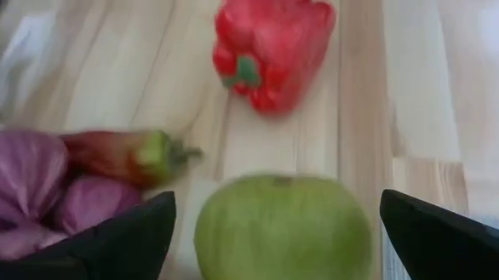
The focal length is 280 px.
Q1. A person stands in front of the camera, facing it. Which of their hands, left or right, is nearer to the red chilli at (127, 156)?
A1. right

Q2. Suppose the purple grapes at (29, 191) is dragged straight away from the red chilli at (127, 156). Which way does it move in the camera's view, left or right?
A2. left

